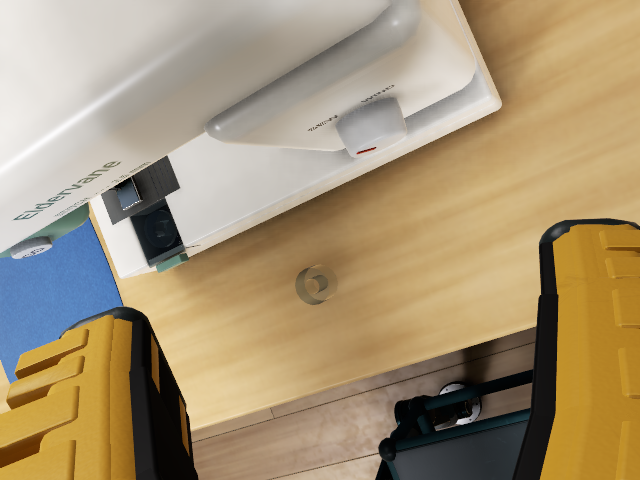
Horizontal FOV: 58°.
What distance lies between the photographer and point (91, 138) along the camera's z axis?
0.203 meters

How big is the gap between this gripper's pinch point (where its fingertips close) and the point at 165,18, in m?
0.117

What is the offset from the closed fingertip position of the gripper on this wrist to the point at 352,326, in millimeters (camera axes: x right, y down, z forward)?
(19, 43, 316)

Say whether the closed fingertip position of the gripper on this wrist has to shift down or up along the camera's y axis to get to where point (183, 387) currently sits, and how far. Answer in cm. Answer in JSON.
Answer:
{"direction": "down", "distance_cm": 10.7}

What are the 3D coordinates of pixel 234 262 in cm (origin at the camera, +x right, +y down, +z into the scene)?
(-7.0, 1.8, 46.8)

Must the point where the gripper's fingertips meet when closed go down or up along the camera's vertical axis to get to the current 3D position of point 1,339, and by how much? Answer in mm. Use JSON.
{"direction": "down", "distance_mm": 80}

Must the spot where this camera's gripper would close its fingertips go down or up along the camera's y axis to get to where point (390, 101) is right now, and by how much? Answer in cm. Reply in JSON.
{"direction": "up", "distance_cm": 8.5}

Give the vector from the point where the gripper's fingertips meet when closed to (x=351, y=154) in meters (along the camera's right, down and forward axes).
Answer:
(0.009, -0.062, 0.156)

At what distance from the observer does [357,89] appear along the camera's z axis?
0.233 metres

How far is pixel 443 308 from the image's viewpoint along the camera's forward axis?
40.3 cm

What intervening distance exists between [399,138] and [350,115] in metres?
0.029

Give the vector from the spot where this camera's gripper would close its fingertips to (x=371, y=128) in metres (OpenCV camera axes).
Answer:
(0.017, -0.072, 0.143)

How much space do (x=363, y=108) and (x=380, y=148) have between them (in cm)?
2.8

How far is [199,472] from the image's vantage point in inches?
64.58

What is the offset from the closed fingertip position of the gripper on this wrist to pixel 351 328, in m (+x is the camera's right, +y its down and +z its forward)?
(0.018, 0.044, 0.317)

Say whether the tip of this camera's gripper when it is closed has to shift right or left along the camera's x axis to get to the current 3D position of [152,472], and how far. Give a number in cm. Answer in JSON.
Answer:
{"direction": "left", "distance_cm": 2.9}

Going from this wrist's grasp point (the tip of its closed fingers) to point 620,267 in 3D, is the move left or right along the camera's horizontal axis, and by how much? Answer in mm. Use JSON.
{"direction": "right", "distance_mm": 42}

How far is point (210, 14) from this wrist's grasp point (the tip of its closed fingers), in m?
0.109

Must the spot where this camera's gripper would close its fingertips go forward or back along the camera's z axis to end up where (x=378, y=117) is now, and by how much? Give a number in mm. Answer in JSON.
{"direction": "forward", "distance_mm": 143}

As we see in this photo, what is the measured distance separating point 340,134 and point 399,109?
0.030 meters
